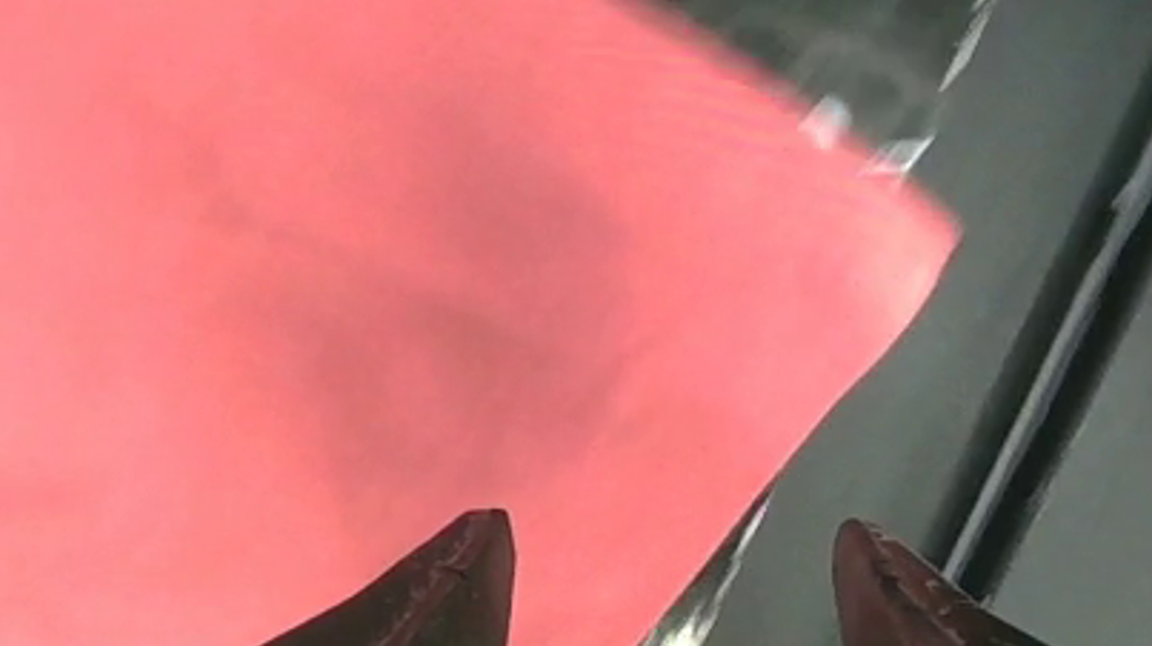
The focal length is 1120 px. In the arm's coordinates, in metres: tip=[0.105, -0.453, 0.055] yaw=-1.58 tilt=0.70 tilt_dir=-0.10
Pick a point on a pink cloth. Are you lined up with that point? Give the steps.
Pink cloth: pixel (247, 215)
Where the gripper would land if lowered straight down: (658, 486)
Offset right in the picture ≈ -0.065 m
Offset up in the picture ≈ 0.043 m
Picture right, in the arm's axes = (cos(yaw), sin(yaw)) = (cos(-1.58), sin(-1.58)) = (-0.009, -1.000)
Picture up, in the arm's axes = (-sin(yaw), cos(yaw)) = (1.000, -0.009)
Move = offset right · picture right + offset up · picture up = -0.065 · (-0.009, -1.000) + 0.043 · (1.000, -0.009) = (0.044, 0.065) m
New position = tip + move = (0.105, -0.453) + (0.044, 0.065) = (0.149, -0.388) m
Distance to move = √(0.044² + 0.065²) = 0.078 m
Lined up (within 0.02 m)? 0.078 ≥ 0.02, so no
